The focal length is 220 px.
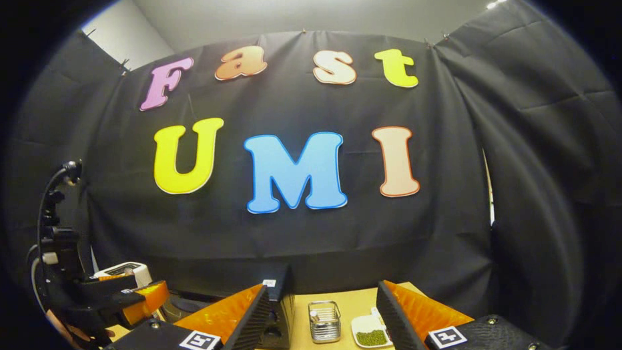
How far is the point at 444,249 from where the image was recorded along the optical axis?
2.193ft

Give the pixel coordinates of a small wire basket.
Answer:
(324, 321)

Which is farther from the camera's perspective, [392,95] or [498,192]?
[392,95]

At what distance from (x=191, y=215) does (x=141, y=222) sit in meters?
0.278

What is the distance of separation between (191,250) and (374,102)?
0.949 meters

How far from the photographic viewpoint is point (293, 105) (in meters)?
0.770

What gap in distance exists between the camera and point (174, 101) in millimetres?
762

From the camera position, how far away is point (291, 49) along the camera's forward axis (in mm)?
843

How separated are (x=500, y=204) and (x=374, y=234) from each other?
1.789 ft

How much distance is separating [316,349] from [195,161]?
768 mm

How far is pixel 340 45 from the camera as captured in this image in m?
0.868

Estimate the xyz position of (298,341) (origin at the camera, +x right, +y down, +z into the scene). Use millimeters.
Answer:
(-36, 447, 367)

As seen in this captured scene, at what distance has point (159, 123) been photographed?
739mm

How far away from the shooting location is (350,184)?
2.367 feet

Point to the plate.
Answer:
(372, 334)

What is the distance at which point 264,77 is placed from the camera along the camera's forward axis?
0.796 meters

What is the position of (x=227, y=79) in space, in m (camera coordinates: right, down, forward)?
(-0.354, -0.474, 0.791)
